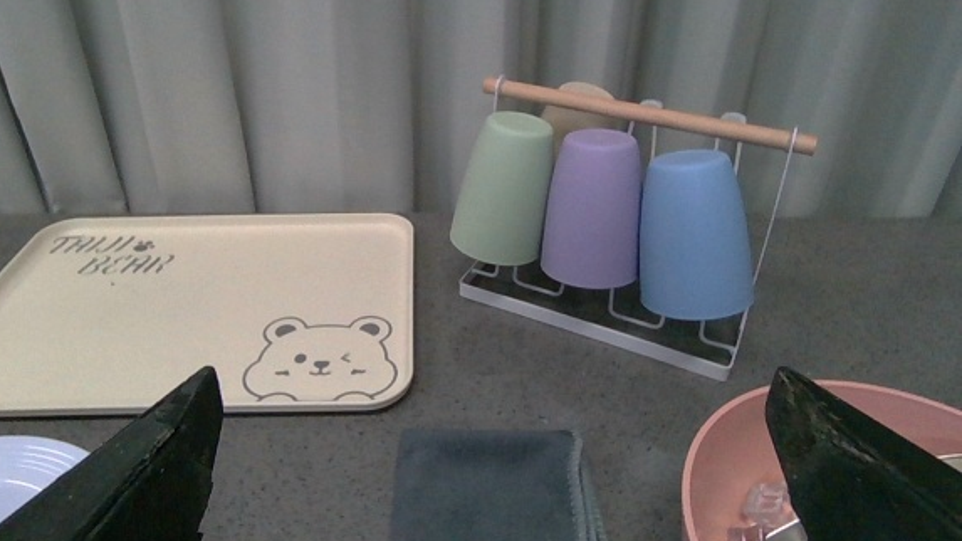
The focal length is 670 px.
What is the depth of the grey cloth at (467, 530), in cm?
38.7
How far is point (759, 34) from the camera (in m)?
0.667
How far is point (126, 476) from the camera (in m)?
0.074
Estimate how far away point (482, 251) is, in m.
0.544
